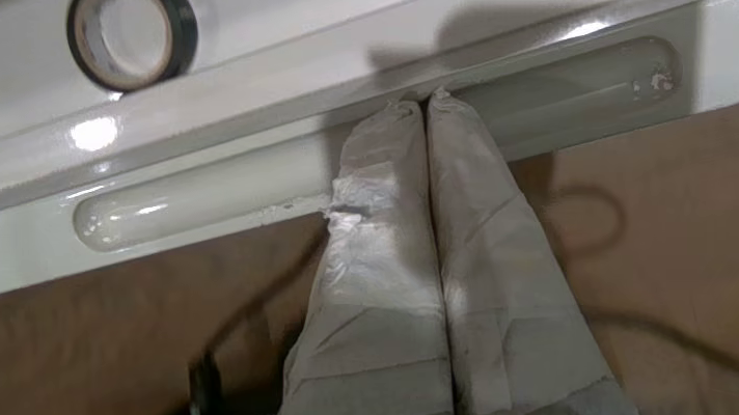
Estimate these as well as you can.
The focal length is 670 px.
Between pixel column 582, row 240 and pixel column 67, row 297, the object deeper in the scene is pixel column 67, row 297.
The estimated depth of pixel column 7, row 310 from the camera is 0.87 metres.
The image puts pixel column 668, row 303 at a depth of 0.74 metres.
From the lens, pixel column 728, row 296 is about 0.73 metres away.
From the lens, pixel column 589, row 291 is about 0.75 metres away.
